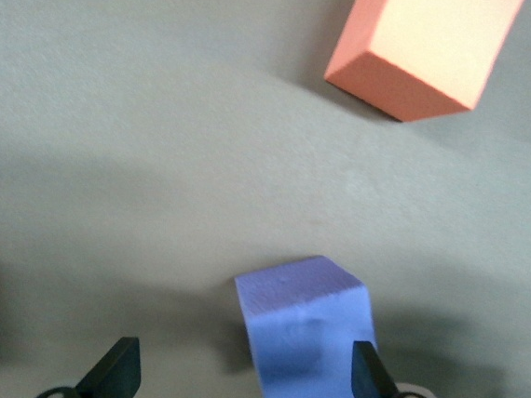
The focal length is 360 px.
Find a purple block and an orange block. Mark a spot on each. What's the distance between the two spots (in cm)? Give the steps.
Purple block: at (305, 349), depth ≈ 16.1 cm
Orange block: at (425, 51), depth ≈ 15.7 cm
Gap across the image ≈ 14.2 cm
Depth gap = 16.1 - 15.7 = 0.4 cm
Straight-line distance = √(gap across the image² + depth gap²) = √(14.2² + 0.4²) = 14.2 cm
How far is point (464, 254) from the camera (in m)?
0.245
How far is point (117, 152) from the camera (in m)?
0.196
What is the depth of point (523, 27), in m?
0.229
